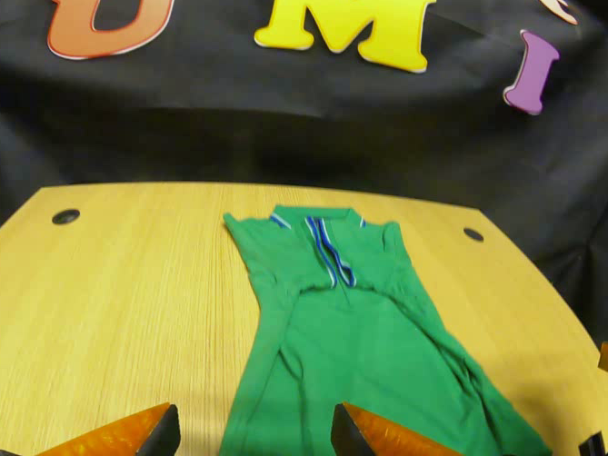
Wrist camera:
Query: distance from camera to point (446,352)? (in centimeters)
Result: 25.1
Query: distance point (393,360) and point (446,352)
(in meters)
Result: 0.067
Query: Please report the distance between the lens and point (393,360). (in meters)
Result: 0.237
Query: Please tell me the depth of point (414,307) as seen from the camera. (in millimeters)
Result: 300
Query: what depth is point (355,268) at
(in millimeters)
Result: 337
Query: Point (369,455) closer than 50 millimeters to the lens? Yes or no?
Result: no
